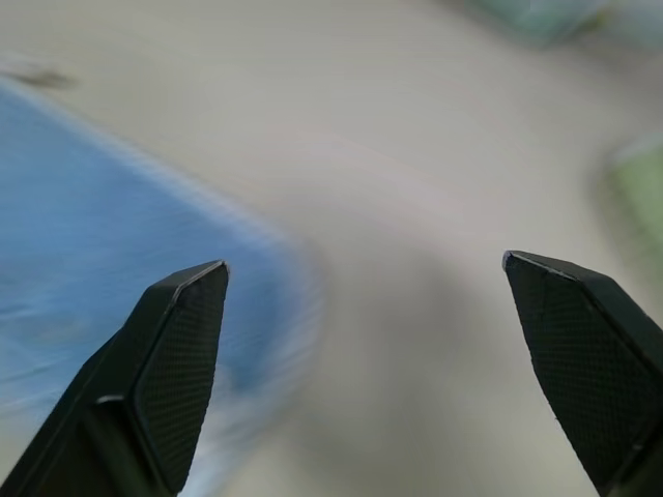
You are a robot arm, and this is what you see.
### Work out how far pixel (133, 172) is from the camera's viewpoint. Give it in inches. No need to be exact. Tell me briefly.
8 in from the camera.

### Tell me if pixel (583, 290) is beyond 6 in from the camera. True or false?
false

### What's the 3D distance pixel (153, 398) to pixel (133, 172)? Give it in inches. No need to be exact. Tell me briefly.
It comes to 7 in.

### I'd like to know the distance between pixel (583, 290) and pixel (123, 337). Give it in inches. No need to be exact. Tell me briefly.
That's roughly 3 in.

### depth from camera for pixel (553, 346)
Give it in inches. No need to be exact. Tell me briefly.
About 3 in from the camera.

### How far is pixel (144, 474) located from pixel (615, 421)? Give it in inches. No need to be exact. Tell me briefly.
Around 3 in.

